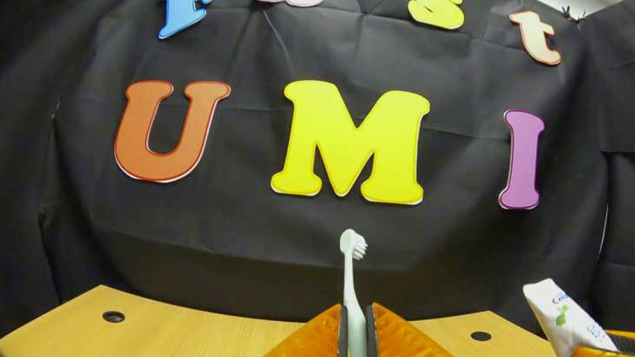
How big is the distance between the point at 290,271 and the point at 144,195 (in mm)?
371

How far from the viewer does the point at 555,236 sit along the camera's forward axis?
52.8cm

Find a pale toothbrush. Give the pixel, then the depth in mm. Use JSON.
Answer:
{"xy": [356, 324], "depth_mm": 120}

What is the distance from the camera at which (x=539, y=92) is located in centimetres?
56.7

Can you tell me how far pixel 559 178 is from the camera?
0.55 metres

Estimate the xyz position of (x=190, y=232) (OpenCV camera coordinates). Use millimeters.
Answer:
(-268, 123, 533)

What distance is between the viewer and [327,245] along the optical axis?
21.64 inches

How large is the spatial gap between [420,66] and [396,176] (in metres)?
0.33

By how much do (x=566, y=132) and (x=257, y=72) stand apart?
85.2cm

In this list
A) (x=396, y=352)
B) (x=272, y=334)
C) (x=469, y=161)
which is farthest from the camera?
(x=469, y=161)

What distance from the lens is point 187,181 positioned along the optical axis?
54.8cm

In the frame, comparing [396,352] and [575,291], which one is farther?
[575,291]

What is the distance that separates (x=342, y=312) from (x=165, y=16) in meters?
0.91

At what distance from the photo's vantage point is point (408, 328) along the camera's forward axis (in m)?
0.10

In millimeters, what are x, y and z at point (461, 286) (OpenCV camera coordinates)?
(341, 298, 562)

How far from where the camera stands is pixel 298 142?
573mm

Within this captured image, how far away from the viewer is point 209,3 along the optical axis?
0.61 m

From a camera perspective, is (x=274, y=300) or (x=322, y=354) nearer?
(x=322, y=354)

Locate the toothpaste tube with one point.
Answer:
(562, 318)
